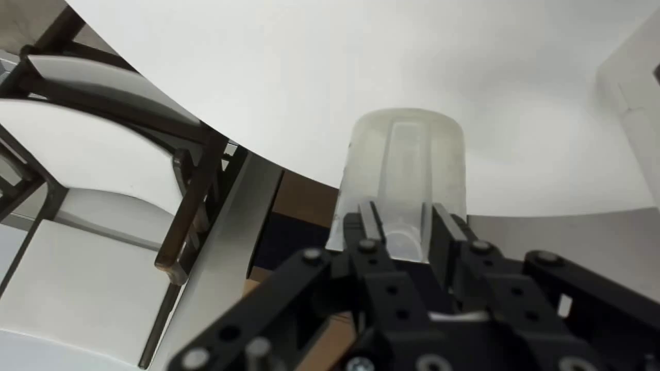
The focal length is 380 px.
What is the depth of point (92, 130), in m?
0.858
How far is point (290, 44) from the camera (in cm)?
37.5
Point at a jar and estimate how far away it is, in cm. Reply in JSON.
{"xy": [407, 165], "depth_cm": 18.2}
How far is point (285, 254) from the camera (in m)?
0.895
